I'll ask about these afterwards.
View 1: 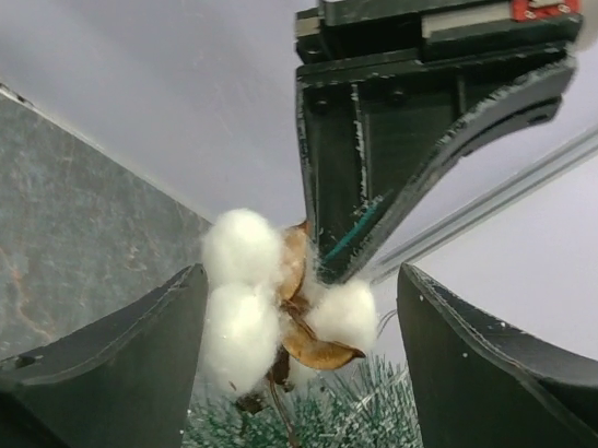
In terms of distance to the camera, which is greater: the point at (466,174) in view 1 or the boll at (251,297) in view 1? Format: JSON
{"answer": "point at (466,174) in view 1"}

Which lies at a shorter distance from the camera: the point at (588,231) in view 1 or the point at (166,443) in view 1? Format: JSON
{"answer": "point at (166,443) in view 1"}

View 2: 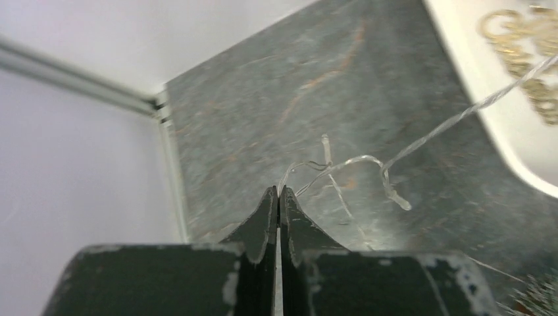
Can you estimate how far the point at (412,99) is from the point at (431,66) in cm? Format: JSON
{"answer_cm": 4}

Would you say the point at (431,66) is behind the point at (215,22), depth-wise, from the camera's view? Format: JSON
{"answer": false}

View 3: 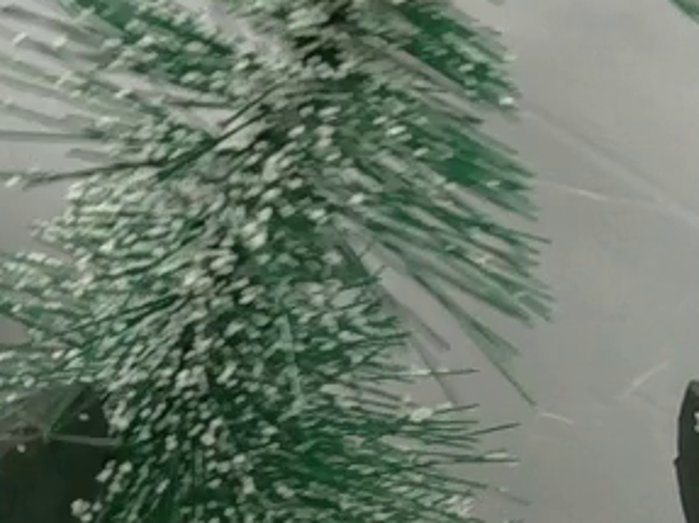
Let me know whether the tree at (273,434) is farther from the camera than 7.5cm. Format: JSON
{"answer": true}

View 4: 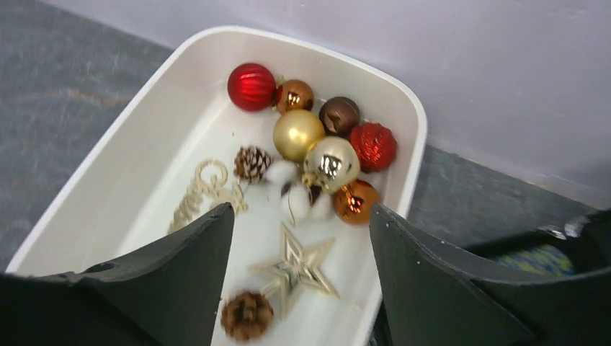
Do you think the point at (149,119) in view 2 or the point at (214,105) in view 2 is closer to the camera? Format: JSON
{"answer": "point at (214,105) in view 2"}

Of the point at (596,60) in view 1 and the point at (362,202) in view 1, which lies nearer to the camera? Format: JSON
{"answer": "point at (362,202) in view 1"}

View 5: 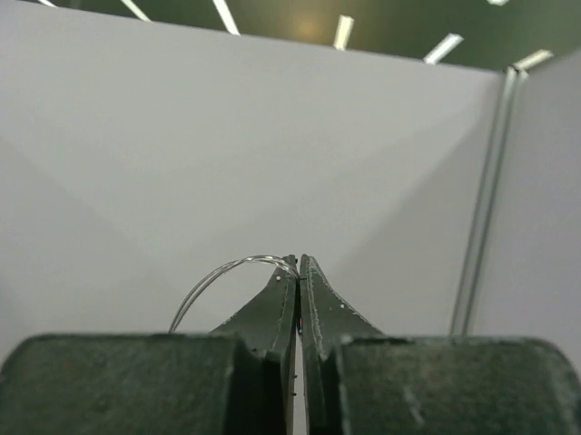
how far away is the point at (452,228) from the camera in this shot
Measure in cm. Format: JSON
{"answer_cm": 68}

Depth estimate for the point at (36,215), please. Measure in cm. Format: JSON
{"answer_cm": 72}

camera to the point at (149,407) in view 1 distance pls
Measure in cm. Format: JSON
{"answer_cm": 10}

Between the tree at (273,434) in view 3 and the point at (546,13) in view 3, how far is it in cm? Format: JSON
{"answer_cm": 15}

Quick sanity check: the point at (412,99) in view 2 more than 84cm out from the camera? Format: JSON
{"answer": false}

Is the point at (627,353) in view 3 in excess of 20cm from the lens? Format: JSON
{"answer": true}

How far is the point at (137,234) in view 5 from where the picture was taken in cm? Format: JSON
{"answer_cm": 71}

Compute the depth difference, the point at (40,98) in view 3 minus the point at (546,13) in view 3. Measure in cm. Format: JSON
{"answer_cm": 13}

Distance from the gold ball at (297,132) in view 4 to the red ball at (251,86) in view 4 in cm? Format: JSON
{"answer_cm": 8}

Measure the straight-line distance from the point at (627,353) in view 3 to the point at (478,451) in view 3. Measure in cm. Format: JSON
{"answer_cm": 9}

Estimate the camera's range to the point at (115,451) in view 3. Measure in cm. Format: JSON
{"answer_cm": 15}

